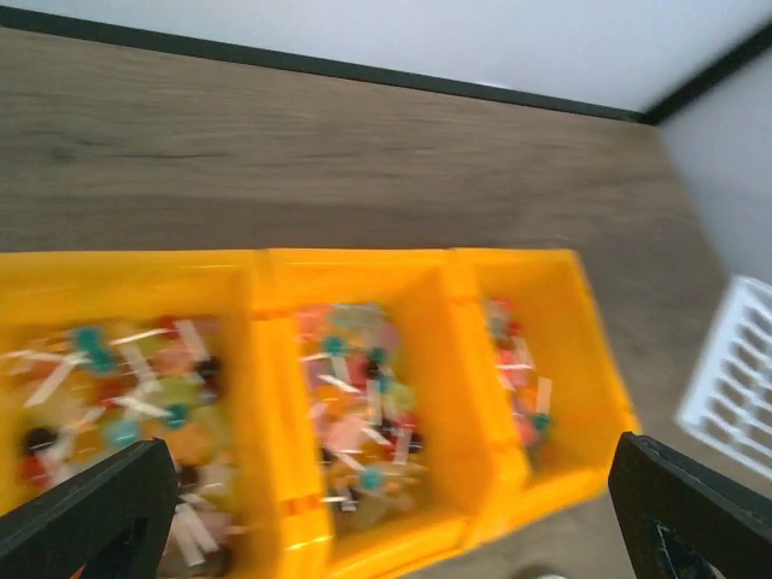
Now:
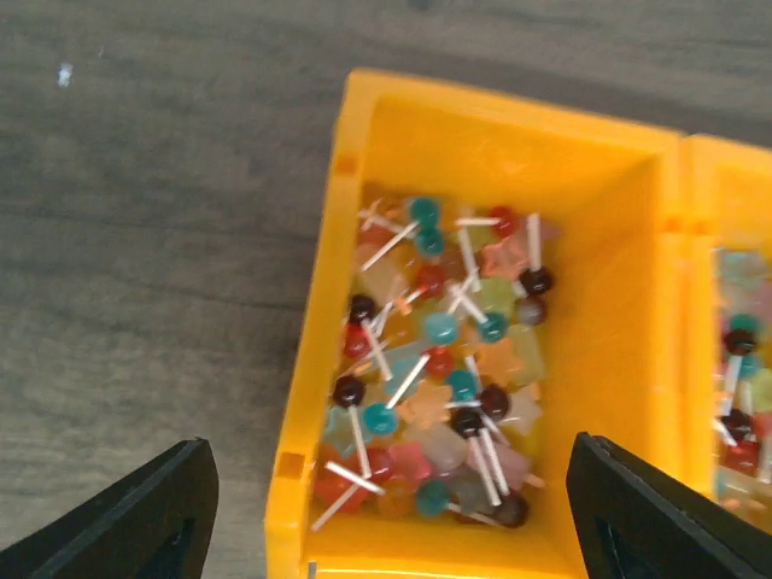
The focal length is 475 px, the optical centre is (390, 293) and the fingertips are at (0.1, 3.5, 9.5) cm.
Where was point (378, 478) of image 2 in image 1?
out of view
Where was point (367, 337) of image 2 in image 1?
[46, 464]
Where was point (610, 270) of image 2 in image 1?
[243, 351]
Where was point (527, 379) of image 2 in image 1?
[216, 449]
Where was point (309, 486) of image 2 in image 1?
out of view
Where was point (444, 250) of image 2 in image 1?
[117, 365]
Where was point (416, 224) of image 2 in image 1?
[86, 351]
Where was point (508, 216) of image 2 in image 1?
[171, 323]
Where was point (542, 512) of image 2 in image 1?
[246, 553]
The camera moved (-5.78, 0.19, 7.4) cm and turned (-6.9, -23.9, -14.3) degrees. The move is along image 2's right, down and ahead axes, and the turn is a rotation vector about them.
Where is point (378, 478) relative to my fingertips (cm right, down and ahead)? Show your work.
Same point in image 1: out of view, so can't triangulate
Depth by eye ≈ 19.1 cm
Right of the camera = (x - centre x) · depth / focal length = (378 - 390) · 19.1 / 475 = -0.5 cm
Down from the camera = (y - centre y) · depth / focal length = (478 - 293) · 19.1 / 475 = 7.4 cm
From the fingertips = (right, down, depth) - fingertips = (-0.5, 7.4, 19.1) - (0.1, 3.5, 9.5) = (-0.6, 3.9, 9.6) cm
Between the fingers? no
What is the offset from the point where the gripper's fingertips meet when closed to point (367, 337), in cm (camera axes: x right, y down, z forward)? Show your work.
Same point in image 1: (46, 464)
Lens distortion: small
Without the rotation = (46, 464) rotated by (6.9, 23.9, 14.3) degrees = (275, 328)
Parallax in x = 275 - 367 = -92 px
Pixels from centre = 275 - 390 = -115 px
Depth = (focal length · move right - pixels from centre · move ahead) / parallax = (475 · (-5.78) - (-115) · 7.4) / (-92) = (-2745.5 - (-851)) / (-92) = -1894.5 / (-92) = 20.6 cm
Right of the camera = (x - centre x) · depth / focal length = (367 - 390) · 20.6 / 475 = -1.0 cm
Down from the camera = (y - centre y) · depth / focal length = (337 - 293) · 20.6 / 475 = 1.9 cm
From the fingertips = (right, down, depth) - fingertips = (-1.0, 1.9, 20.6) - (0.1, 3.5, 9.5) = (-1.1, -1.6, 11.1) cm
Between the fingers? no
